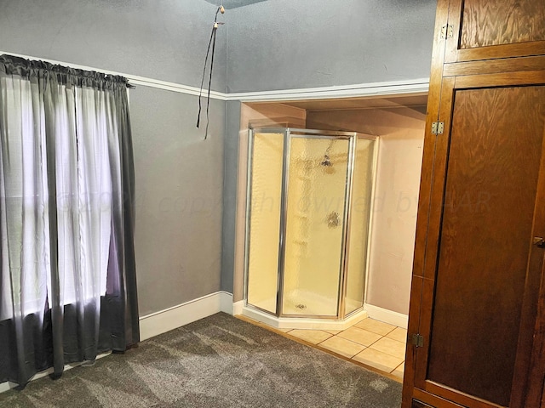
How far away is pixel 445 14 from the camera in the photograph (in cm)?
192

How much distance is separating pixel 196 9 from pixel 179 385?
2.72m

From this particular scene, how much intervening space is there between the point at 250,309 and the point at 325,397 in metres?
1.32

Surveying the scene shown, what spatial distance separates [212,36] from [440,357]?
282 centimetres

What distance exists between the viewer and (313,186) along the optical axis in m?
3.67

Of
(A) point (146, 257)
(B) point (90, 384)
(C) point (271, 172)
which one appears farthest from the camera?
(C) point (271, 172)

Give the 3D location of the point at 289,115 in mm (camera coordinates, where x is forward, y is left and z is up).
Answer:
(3936, -166, 845)

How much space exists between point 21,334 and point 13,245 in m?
0.52

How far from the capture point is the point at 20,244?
236cm

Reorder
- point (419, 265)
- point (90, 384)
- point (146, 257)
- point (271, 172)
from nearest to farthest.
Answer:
point (419, 265) → point (90, 384) → point (146, 257) → point (271, 172)

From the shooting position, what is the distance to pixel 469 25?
1.88 metres

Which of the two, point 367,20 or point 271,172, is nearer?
point 367,20

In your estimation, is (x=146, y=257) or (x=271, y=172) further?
(x=271, y=172)

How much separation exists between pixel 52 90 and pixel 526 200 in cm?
253

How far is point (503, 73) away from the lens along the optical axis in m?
1.81

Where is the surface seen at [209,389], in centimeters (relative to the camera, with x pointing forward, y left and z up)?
(258, 39, -116)

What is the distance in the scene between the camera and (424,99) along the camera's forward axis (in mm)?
3145

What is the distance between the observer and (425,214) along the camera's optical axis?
6.71ft

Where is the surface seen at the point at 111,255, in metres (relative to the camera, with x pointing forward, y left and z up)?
(2.81, 1.09, -0.35)

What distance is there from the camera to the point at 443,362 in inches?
81.4

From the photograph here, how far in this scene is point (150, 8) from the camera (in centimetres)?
290

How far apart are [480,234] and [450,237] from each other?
0.14 meters
